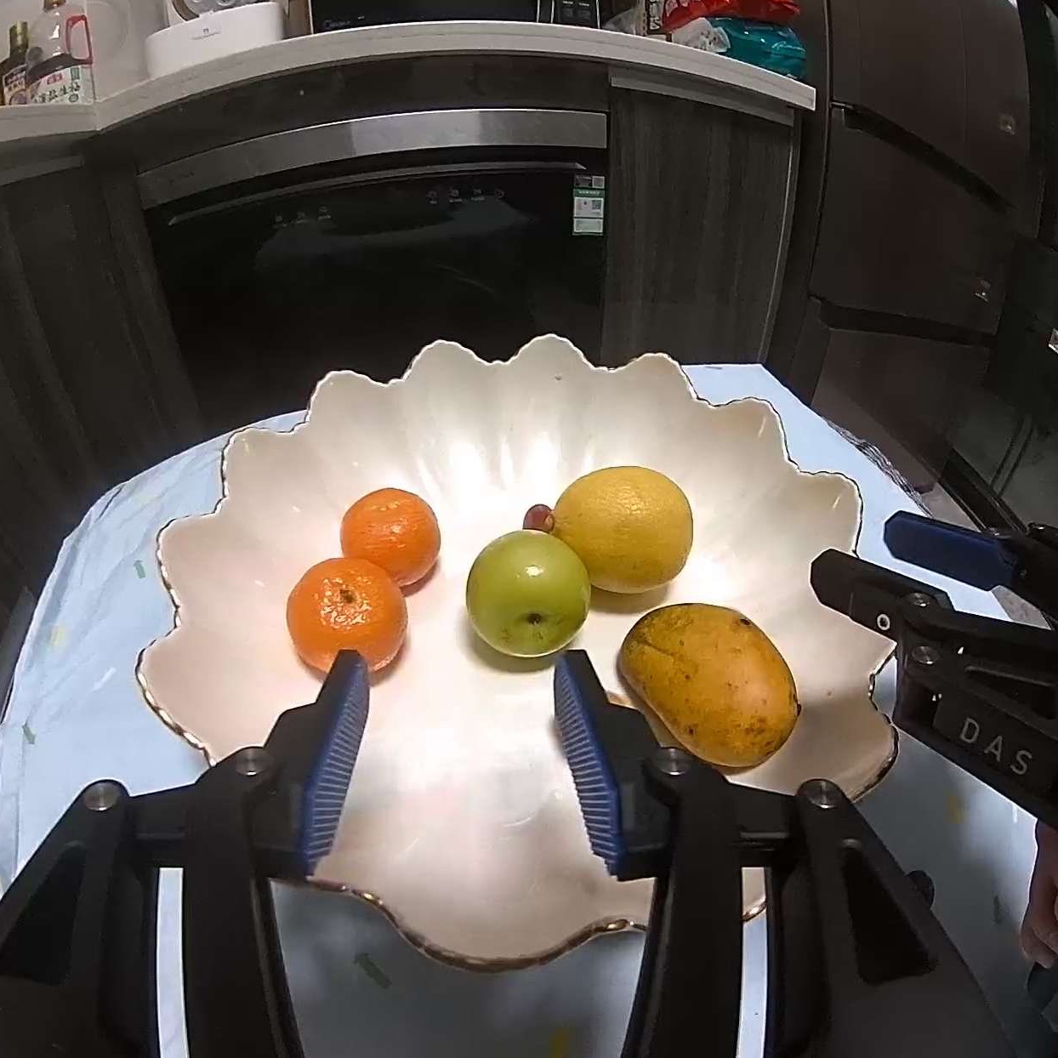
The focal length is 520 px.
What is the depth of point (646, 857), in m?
0.06
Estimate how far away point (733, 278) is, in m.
0.67
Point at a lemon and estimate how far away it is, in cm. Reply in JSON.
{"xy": [625, 518], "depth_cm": 19.7}
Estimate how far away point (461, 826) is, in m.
0.15
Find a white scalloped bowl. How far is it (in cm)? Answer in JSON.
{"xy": [459, 829], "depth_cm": 15.2}
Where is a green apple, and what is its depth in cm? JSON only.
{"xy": [526, 583], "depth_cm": 18.4}
